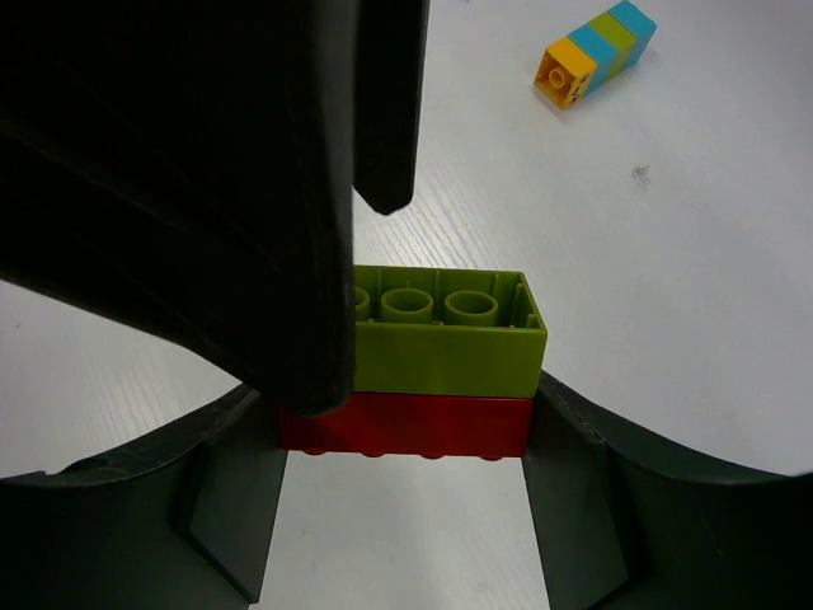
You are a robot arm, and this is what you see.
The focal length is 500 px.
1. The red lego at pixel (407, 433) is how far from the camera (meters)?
approx. 0.127 meters
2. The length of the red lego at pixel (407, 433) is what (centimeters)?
approx. 6.2 centimeters
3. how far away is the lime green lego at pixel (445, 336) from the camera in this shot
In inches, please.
approx. 4.5 inches
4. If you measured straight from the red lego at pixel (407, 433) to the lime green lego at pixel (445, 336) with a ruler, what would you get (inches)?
approx. 1.2 inches
